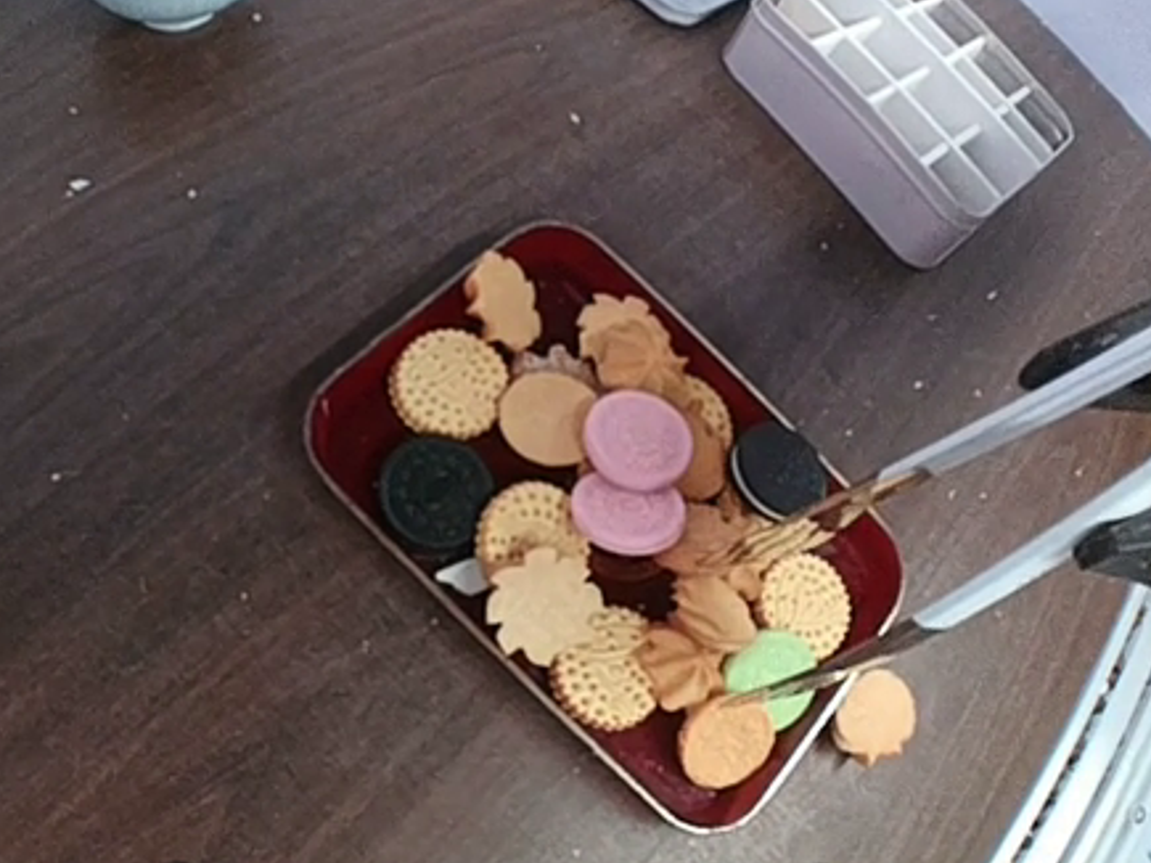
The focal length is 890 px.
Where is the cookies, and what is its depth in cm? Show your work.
Location: (625, 512)
Edge pixels: (570, 505), (684, 531)
Apparent size = sqrt((684 - 570)^2 + (531 - 505)^2) = 117 px
Actual size: about 4.5 cm
Depth = focal length * actual size / apparent size = 890 * 4.5 / 117 = 34.2 cm
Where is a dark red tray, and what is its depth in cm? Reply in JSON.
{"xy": [347, 393], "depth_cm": 35.2}
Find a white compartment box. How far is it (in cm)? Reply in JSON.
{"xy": [898, 101], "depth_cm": 44.1}
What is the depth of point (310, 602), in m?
0.333
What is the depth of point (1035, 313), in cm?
48.2
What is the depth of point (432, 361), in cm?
36.2
